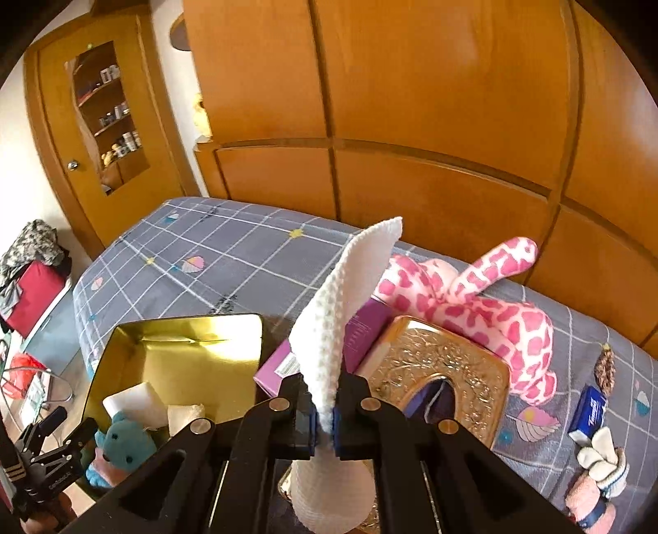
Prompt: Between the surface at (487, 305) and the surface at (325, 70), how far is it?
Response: Best guess: 41.2 cm.

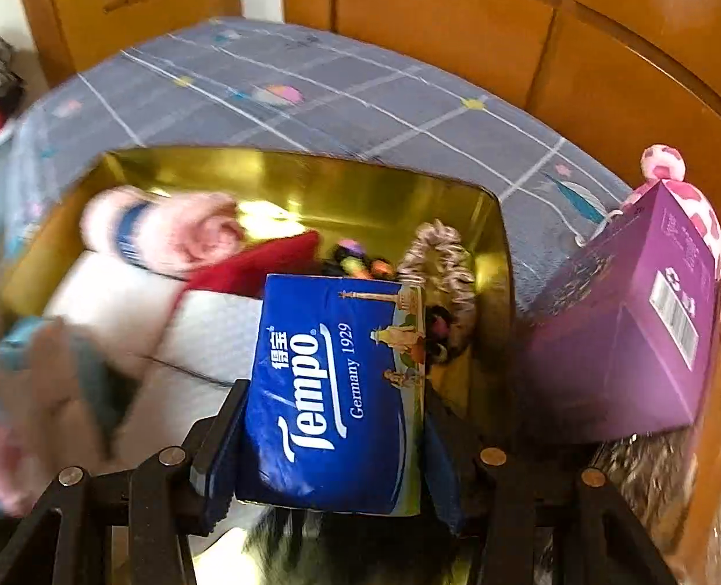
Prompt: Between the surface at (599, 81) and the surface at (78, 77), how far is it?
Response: Best guess: 87.0 cm.

